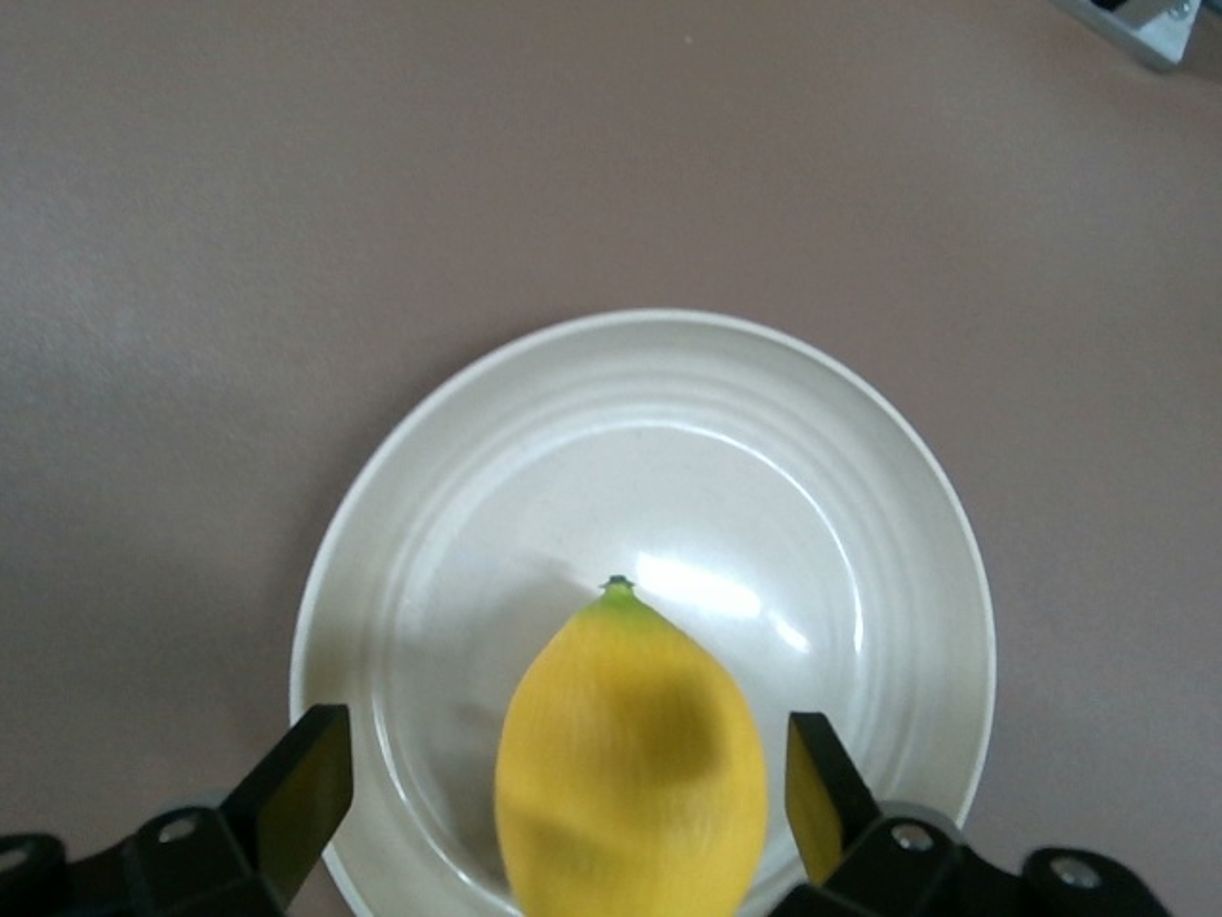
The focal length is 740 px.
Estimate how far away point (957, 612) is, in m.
0.226
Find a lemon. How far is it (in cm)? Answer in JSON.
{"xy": [632, 763], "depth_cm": 15.7}
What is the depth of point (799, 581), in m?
0.229
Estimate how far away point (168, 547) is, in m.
0.195
